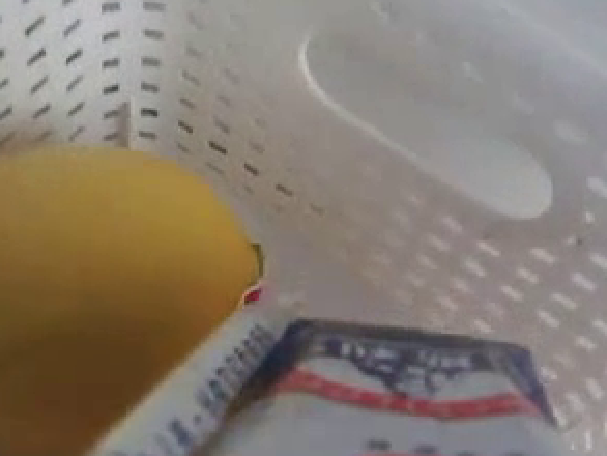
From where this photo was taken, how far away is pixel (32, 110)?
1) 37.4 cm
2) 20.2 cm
2
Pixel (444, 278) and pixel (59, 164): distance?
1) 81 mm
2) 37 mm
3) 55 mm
1
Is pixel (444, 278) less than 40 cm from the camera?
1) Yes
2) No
1
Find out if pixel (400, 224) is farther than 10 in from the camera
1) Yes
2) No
2
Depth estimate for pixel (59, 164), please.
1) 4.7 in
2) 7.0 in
2
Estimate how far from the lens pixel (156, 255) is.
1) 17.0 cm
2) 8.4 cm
1
